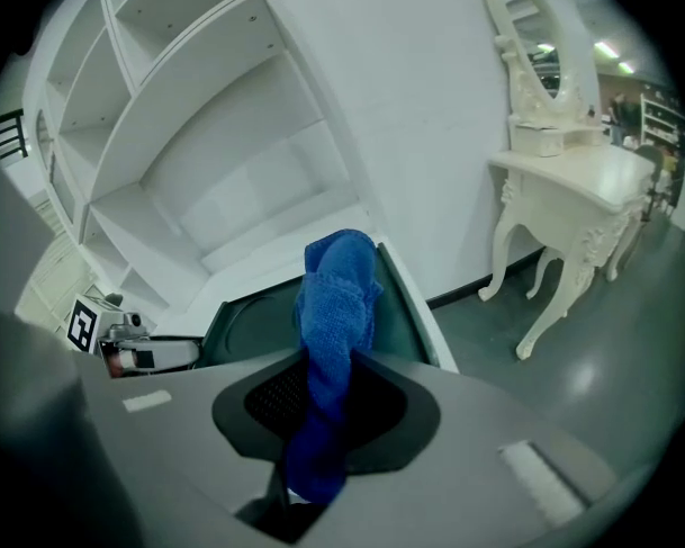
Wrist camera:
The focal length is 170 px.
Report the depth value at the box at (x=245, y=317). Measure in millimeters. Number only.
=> 196
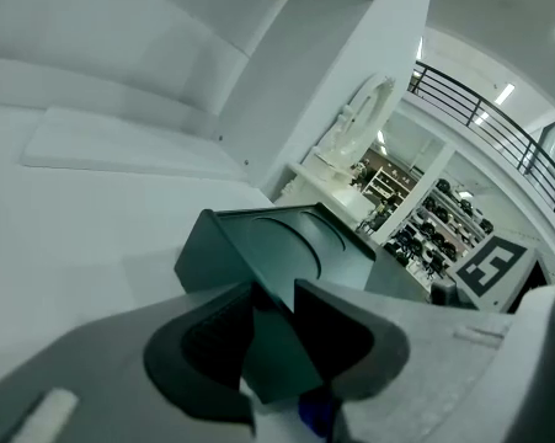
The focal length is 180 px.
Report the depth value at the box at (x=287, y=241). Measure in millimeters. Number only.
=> 186
